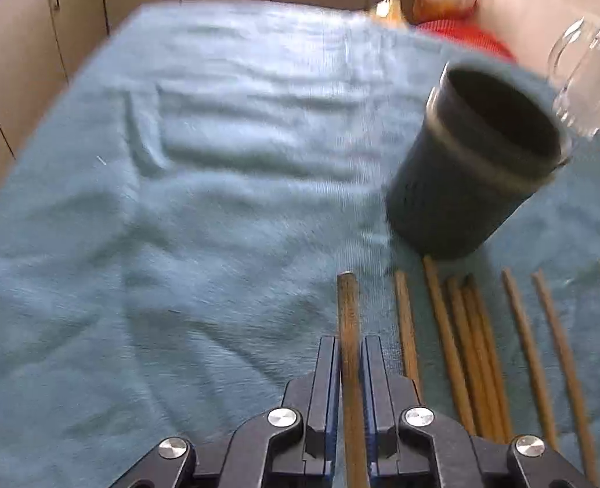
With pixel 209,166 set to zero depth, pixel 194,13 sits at 143 millimeters.
